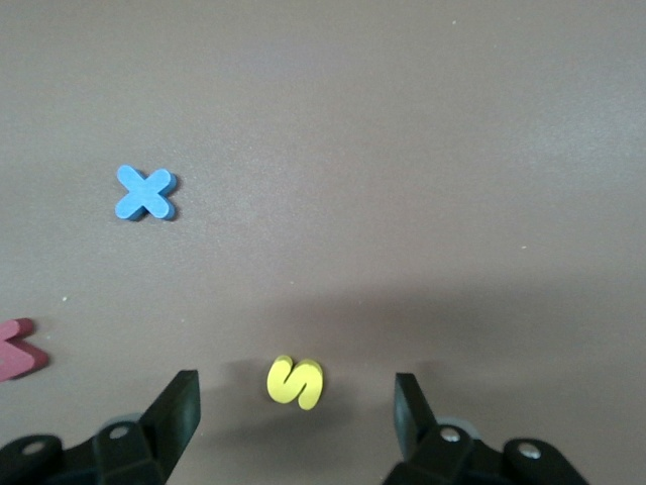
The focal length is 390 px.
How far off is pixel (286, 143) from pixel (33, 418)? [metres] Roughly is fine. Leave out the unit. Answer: 0.17
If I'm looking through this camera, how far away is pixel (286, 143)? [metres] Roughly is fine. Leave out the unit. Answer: 0.18
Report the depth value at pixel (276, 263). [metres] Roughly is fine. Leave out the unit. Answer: 0.18
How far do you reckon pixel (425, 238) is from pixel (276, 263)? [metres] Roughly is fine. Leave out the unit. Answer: 0.07
